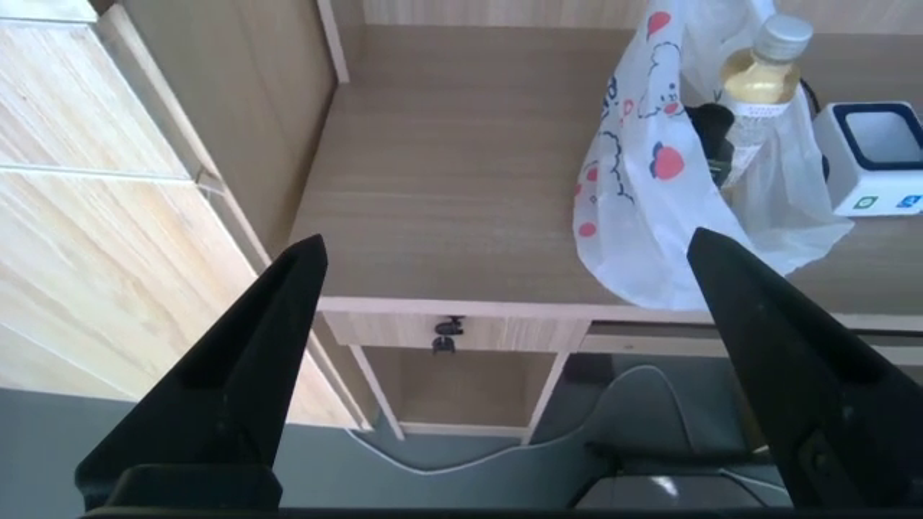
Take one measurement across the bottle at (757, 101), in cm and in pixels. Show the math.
Physical span ≈ 6.2 cm
Edge pixels: (722, 80), (780, 115)
Span in the image = √((780 − 722)² + (115 − 80)²) = 68 px
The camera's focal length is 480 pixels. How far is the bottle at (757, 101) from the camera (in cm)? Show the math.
Depth = focal length × physical span ÷ span in the image = 480 × 6.2 ÷ 68 = 43.8 cm
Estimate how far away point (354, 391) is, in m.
0.900
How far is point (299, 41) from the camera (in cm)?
53.7
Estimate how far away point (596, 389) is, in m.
1.133
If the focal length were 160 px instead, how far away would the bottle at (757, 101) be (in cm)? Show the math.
Depth = focal length × physical span ÷ span in the image = 160 × 6.2 ÷ 68 = 14.6 cm
